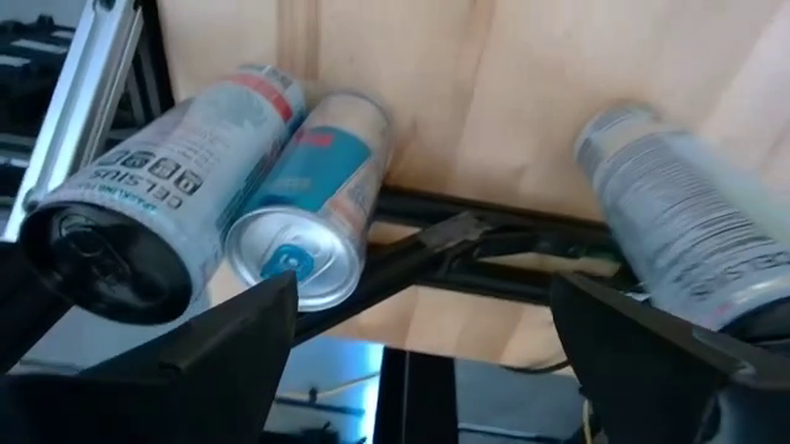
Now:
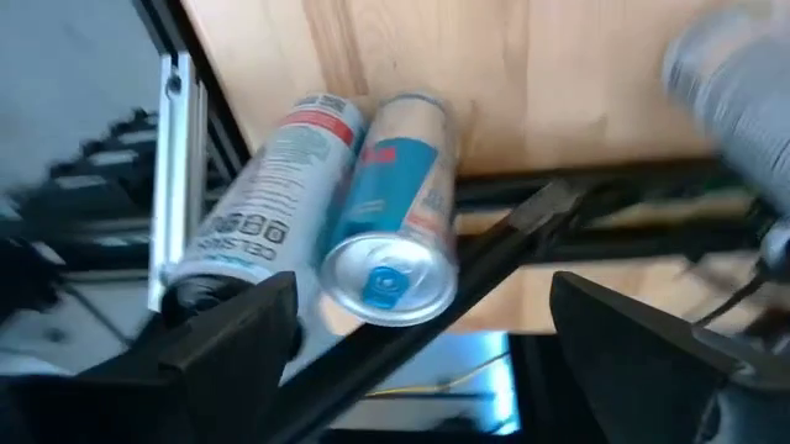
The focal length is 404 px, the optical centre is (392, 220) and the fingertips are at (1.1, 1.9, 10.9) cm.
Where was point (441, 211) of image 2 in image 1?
[362, 207]
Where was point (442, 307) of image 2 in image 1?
[339, 299]
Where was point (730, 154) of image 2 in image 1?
[611, 226]
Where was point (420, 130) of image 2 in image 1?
[360, 128]
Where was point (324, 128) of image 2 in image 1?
[264, 98]
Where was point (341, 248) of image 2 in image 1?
[254, 216]
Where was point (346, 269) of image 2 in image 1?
[253, 239]
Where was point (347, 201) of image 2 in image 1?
[271, 173]
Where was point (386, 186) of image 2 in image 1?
[315, 169]
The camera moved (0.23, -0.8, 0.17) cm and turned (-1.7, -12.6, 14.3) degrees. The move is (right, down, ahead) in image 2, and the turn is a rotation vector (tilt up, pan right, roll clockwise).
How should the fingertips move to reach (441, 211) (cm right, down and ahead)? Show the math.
In image 1: (362, 207)
Lens distortion: small
Without the rotation = (362, 207) rotated by (1.7, 12.6, -14.3) degrees = (447, 192)
Shift in y = 192 − 211 = -19 px
Pixels from centre = 192 − 220 = -28 px
Depth = (focal length × move down − pixels from centre × move ahead) / shift = (404 × (-0.8) − (-28) × 0.17) / (-19) = (-323.2 − (-4.76)) / (-19) = -318.44 / (-19) = 16.8 cm
Right of the camera = (x − centre x) × depth / focal length = (441 − 392) × 16.8 / 404 = 2.0 cm
Down from the camera = (y − centre y) × depth / focal length = (211 − 220) × 16.8 / 404 = -0.4 cm
Offset = (right, down, depth) − fingertips = (2.0, -0.4, 16.8) − (1.1, 1.9, 10.9) = (0.9, -2.3, 5.9) cm
Would the fingertips close on that exact spot? no
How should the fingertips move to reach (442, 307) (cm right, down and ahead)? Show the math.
In image 1: (339, 299)
Lens distortion: small
Without the rotation = (339, 299) rotated by (1.7, 12.6, -14.3) degrees = (447, 286)
Shift in y = 286 − 307 = -21 px
Pixels from centre = 286 − 220 = 66 px
Depth = (focal length × move down − pixels from centre × move ahead) / shift = (404 × (-0.8) − 66 × 0.17) / (-21) = (-323.2 − 11.22) / (-21) = -334.42 / (-21) = 15.9 cm
Right of the camera = (x − centre x) × depth / focal length = (442 − 392) × 15.9 / 404 = 2.0 cm
Down from the camera = (y − centre y) × depth / focal length = (307 − 220) × 15.9 / 404 = 3.4 cm
Offset = (right, down, depth) − fingertips = (2.0, 3.4, 15.9) − (1.1, 1.9, 10.9) = (0.9, 1.5, 5.0) cm
Would the fingertips close on that exact spot? no
